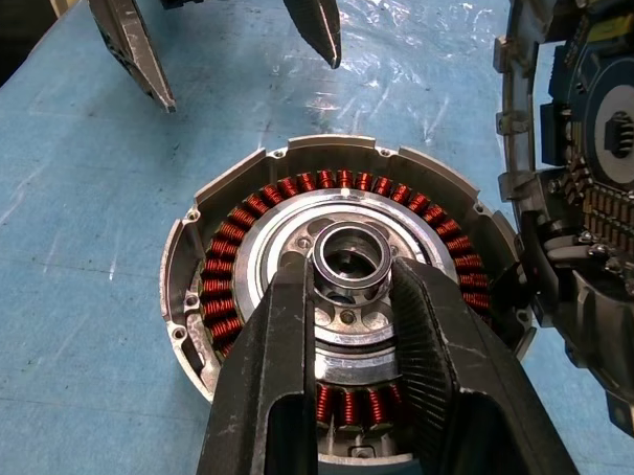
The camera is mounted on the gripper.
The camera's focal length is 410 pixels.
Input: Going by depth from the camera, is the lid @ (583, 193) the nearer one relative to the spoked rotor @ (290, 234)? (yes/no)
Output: yes
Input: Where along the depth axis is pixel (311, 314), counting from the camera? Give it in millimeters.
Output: 77 mm
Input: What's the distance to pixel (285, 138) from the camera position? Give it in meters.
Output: 0.181 m
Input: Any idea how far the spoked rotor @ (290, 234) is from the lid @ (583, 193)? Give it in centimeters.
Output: 6.8 cm
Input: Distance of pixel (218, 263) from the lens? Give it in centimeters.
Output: 11.1 cm
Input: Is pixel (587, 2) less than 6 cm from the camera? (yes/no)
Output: no
